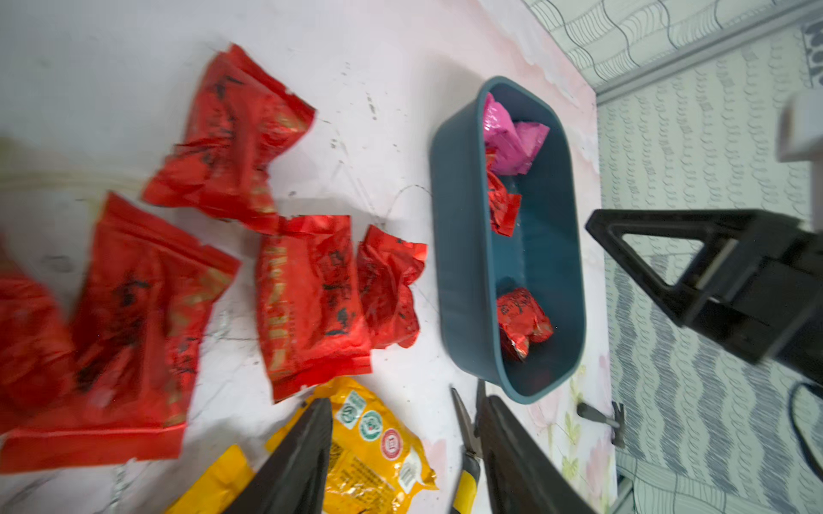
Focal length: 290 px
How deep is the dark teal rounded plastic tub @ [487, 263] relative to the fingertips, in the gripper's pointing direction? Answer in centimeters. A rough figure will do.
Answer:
12 cm
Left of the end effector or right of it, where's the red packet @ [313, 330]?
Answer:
left
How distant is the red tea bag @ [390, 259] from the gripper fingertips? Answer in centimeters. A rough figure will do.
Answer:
10 cm
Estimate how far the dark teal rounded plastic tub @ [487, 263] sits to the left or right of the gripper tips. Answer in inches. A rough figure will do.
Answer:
2 in to the right
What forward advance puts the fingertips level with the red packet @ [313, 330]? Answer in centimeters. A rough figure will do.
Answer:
5 cm
